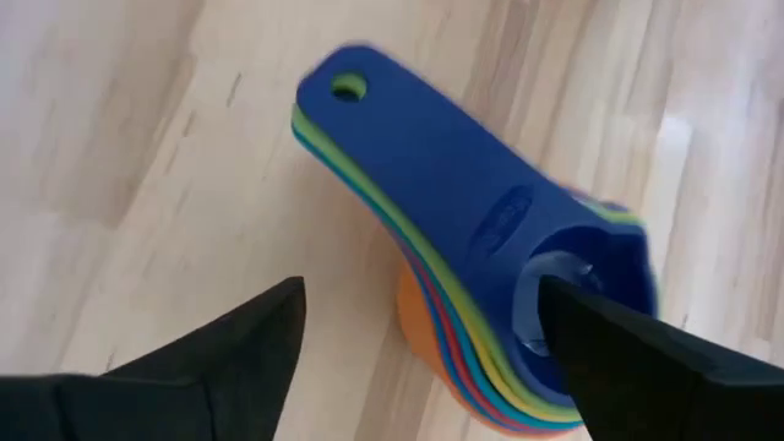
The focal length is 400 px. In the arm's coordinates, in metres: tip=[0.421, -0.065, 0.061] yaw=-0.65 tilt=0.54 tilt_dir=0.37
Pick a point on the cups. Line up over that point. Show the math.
Cups: at (490, 282)
Going straight down, the gripper lands at: (425, 289)
Gap right in the picture ~ 0.016 m
Gap up in the picture ~ 0.002 m
Picture right, in the arm's axes = (cos(yaw), sin(yaw)) = (cos(-0.65), sin(-0.65)) = (0.796, -0.605)
Picture up, in the arm's axes = (-sin(yaw), cos(yaw)) = (0.605, 0.796)
Move = gap right * picture right + gap up * picture up = 0.016 * (0.796, -0.605) + 0.002 * (0.605, 0.796) = (0.014, -0.008) m
Target = tip + move = (0.421, -0.065) + (0.014, -0.008) = (0.435, -0.073) m
Length of the move = sqrt(0.014**2 + (-0.008)**2) = 0.016 m
Already lined up (within 0.02 m)? 0.016 < 0.02, so yes
